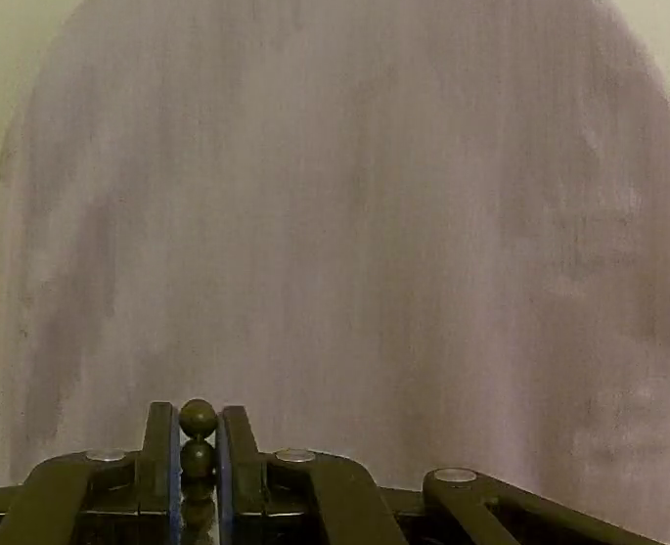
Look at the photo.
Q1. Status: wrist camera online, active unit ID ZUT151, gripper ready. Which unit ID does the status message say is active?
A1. The active unit ID is ZUT151.

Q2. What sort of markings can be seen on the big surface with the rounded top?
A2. Faint, soft-edged streaks

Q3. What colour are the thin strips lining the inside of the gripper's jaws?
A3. The strips lining the jaws are blue.

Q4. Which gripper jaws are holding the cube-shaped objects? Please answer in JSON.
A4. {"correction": "The objects between the jaws are round like beads, not cube-shaped", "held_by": "the pair of jaws at the lower left"}

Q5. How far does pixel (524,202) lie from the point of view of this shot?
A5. 13.1 inches.

